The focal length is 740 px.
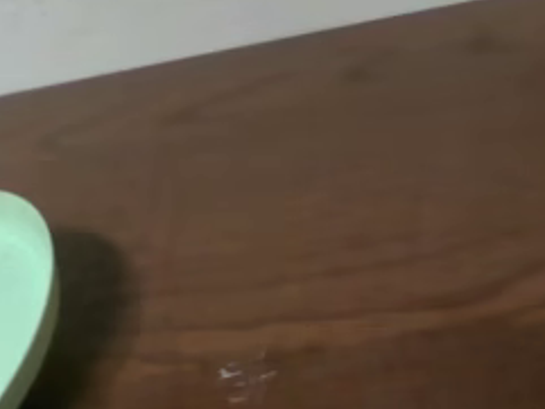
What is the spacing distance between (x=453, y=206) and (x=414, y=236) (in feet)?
0.096

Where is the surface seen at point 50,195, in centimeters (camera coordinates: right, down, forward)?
(-14.7, -0.7, 49.1)

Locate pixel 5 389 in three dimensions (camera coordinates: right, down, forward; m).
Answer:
(-0.102, 0.070, 0.288)

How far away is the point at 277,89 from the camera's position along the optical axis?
0.538m

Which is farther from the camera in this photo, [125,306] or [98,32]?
[98,32]

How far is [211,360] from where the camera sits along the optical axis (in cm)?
34.1

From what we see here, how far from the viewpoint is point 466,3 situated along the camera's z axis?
58.6 cm

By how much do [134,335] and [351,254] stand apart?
0.114m

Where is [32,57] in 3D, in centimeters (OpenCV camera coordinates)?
(-20.6, -12.7, 62.3)

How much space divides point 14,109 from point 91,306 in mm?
289

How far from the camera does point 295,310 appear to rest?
353mm

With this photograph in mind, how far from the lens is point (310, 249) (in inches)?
15.19

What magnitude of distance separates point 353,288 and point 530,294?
0.080 meters

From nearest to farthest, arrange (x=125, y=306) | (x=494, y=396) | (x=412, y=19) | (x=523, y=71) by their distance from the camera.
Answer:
1. (x=494, y=396)
2. (x=125, y=306)
3. (x=523, y=71)
4. (x=412, y=19)

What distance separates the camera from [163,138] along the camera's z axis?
1.695ft

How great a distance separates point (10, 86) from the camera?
640 millimetres

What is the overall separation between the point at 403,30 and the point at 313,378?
0.341 meters

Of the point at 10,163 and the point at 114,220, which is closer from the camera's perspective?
the point at 114,220

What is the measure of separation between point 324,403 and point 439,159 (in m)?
0.174

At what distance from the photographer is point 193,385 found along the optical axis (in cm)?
33.1

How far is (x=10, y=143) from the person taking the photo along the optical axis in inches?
22.25

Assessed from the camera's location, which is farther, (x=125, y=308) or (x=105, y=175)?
(x=105, y=175)

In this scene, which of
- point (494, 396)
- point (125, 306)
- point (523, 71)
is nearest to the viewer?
point (494, 396)
